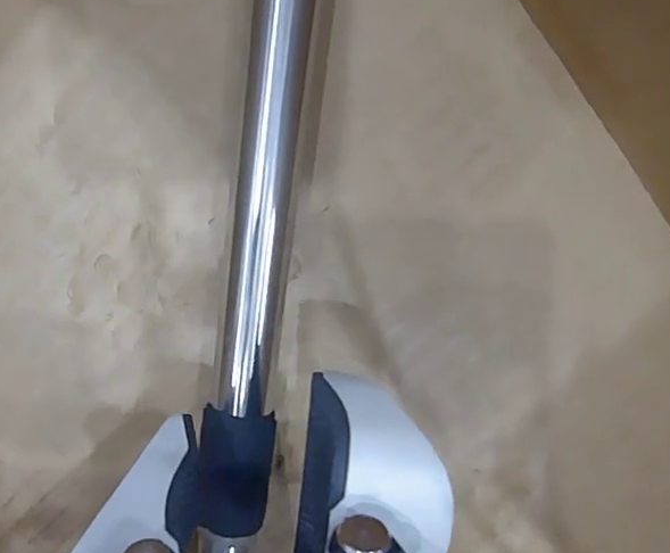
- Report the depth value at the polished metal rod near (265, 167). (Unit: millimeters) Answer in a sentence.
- Along the camera's viewing axis, the polished metal rod near (265, 167) is 117 mm out.
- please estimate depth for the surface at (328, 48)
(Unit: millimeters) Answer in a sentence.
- From where the picture was taken, the surface at (328, 48) is about 138 mm away.
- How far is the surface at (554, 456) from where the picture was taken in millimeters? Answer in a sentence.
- The camera is separated from the surface at (554, 456) by 157 mm.
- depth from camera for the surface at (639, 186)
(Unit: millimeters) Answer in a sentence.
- In this image, the depth of the surface at (639, 186) is roughly 147 mm.
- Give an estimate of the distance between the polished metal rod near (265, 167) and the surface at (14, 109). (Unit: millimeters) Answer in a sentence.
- The direct distance between the polished metal rod near (265, 167) and the surface at (14, 109) works out to 67 mm.
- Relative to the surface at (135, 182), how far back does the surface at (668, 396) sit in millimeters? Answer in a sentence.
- Relative to the surface at (135, 182), the surface at (668, 396) is further back by 21 mm.
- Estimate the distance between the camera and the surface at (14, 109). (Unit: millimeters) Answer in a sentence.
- The distance between the lens and the surface at (14, 109) is 132 mm.
